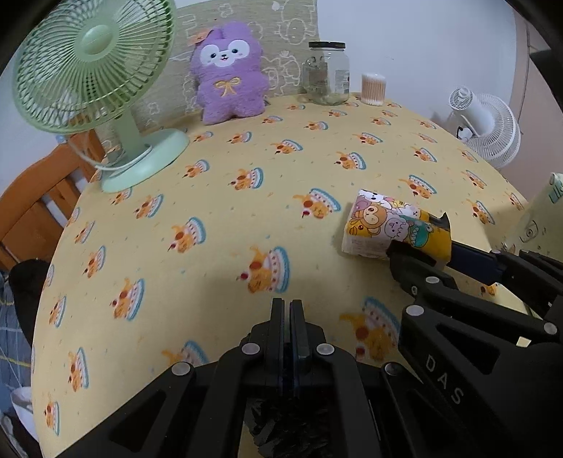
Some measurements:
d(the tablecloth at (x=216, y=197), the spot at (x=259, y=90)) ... 26.7 centimetres.
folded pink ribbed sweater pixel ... Not visible.
